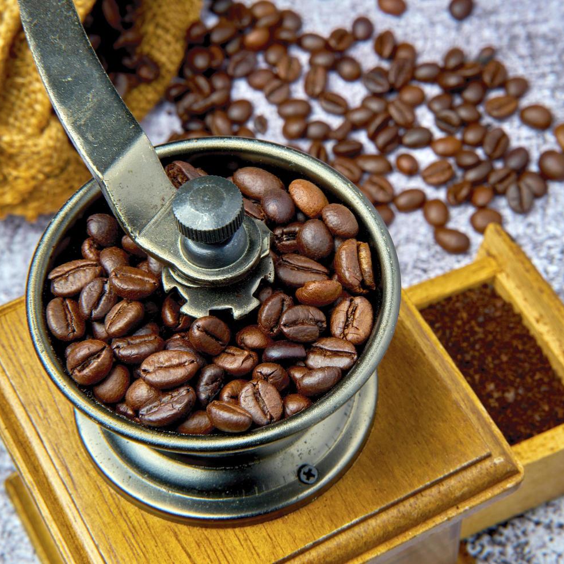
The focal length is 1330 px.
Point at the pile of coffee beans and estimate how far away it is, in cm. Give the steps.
Location: (216, 349)
Opposite edges: (57, 349), (376, 285)
Span in the image = sqrt((376 - 57)**2 + (349 - 285)**2) = 325 px
Real span ~ 6.5 cm
Depth = focal length * real span / span in the image = 1330 * 6.5 / 325 = 26.6 cm
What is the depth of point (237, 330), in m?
0.271
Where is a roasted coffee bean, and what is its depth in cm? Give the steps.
Location: (169, 368)
Opposite edges: (140, 373), (199, 364)
Span in the image = sqrt((199 - 140)**2 + (373 - 364)**2) = 60 px
Real span ~ 1.2 cm
Depth = focal length * real span / span in the image = 1330 * 1.2 / 60 = 26.6 cm
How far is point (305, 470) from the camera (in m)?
0.286
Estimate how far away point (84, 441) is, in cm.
29.4
